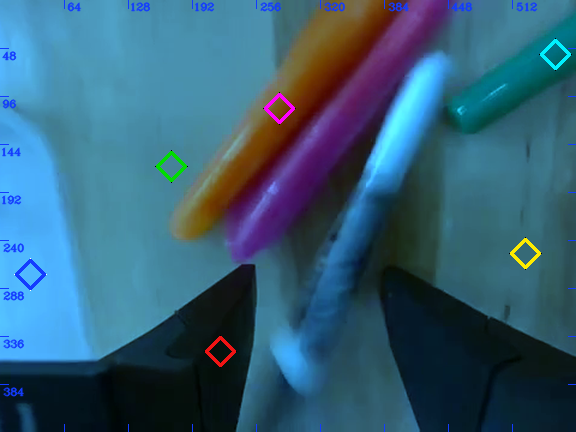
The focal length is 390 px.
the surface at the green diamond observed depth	11cm
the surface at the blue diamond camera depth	13cm
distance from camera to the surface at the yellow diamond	10cm
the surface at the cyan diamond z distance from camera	8cm
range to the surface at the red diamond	7cm
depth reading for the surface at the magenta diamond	10cm
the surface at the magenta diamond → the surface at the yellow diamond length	7cm
